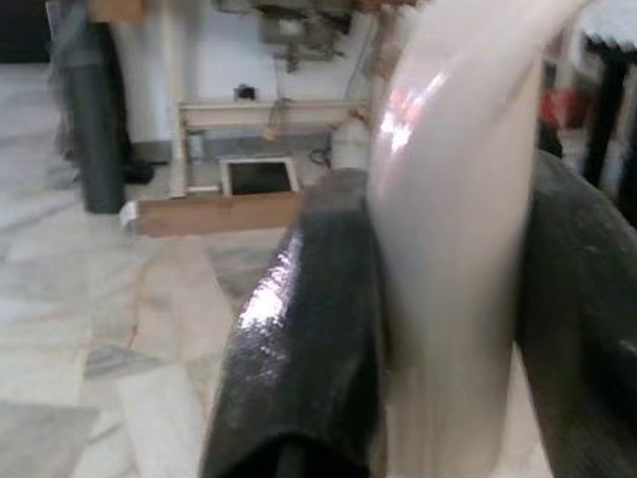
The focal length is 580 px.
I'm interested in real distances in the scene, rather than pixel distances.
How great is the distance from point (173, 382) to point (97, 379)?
0.476 ft

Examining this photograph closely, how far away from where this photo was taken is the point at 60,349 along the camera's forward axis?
122.4 cm

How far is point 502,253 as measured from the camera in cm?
6.9

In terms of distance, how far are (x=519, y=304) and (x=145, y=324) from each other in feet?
4.236

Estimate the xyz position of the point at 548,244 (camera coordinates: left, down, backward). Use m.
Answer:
(-0.026, 0.001, -0.064)

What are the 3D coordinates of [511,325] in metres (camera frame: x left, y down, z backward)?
(-0.027, 0.012, -0.078)

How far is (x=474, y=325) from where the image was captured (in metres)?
0.075

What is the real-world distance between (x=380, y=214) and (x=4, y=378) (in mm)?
1264

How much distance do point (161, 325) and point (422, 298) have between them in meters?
1.280

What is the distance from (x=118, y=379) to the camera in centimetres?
115.6

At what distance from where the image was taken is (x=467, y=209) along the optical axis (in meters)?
0.065

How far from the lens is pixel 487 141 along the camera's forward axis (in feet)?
0.202

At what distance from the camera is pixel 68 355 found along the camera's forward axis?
3.976 feet

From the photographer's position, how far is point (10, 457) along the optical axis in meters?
1.017

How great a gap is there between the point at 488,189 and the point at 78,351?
4.194 feet

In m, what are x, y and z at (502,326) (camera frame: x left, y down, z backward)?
(-0.025, 0.012, -0.076)

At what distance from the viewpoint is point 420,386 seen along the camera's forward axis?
8.4cm
